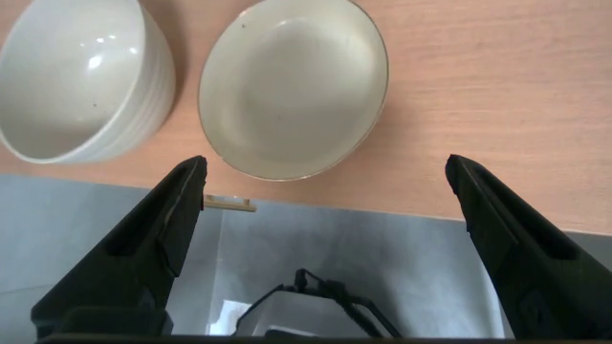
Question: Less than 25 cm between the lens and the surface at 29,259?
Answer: No.

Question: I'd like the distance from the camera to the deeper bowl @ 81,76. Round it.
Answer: 29 cm.

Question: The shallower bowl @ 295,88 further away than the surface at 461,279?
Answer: No.

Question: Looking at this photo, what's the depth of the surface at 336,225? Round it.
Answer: 100 cm.

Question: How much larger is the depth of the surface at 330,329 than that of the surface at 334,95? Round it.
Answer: 51 cm.

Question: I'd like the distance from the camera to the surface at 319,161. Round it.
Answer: 24 cm.

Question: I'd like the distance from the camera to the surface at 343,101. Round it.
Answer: 25 cm.

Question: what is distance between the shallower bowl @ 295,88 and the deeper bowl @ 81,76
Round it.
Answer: 21 cm.

